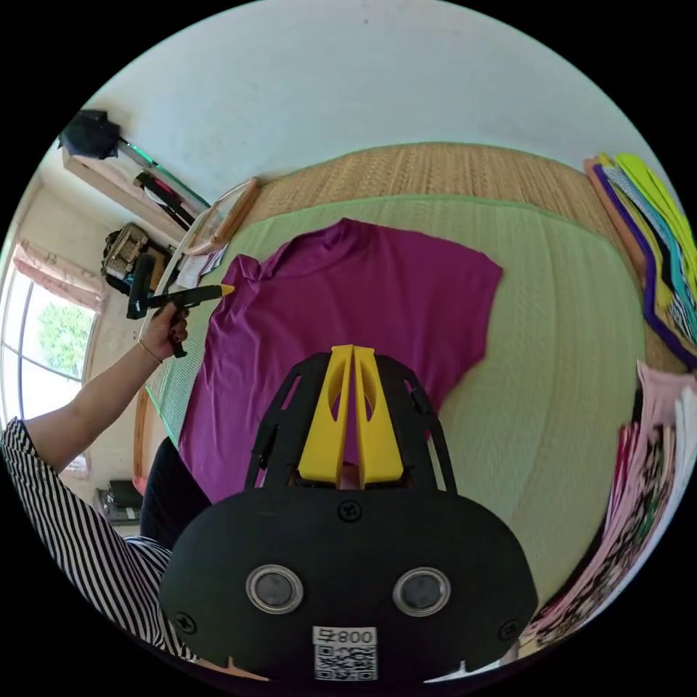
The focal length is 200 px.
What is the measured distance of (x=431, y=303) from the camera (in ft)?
0.758

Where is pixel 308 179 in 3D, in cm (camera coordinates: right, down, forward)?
(-12.1, -49.5, 45.0)

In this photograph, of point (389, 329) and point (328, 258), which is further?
point (328, 258)

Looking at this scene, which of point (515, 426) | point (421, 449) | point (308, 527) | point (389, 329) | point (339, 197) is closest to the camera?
point (308, 527)

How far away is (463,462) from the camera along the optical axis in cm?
17.7

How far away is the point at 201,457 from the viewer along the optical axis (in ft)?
1.109

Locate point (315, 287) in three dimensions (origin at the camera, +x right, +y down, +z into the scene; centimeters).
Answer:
(-5.7, -10.7, 32.0)

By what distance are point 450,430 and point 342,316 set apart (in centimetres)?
20.0

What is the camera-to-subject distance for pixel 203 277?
555 millimetres

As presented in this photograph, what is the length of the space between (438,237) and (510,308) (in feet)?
0.470

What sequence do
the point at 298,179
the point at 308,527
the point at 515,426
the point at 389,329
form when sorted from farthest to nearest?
the point at 298,179 → the point at 389,329 → the point at 515,426 → the point at 308,527

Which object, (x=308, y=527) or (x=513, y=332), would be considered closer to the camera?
(x=308, y=527)

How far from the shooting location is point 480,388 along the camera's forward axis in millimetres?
192

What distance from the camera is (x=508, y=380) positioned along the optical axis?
0.179 m

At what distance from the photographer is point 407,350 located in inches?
9.10

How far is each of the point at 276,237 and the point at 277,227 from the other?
4.3cm

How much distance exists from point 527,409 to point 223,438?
468 mm

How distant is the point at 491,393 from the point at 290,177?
0.779 m

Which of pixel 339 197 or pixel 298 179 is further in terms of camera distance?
pixel 298 179

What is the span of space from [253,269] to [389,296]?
32.0 centimetres

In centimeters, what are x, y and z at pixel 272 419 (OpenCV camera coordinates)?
(-3.1, 2.6, 7.4)

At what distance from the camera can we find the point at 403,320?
0.797ft

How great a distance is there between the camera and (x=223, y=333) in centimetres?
39.9
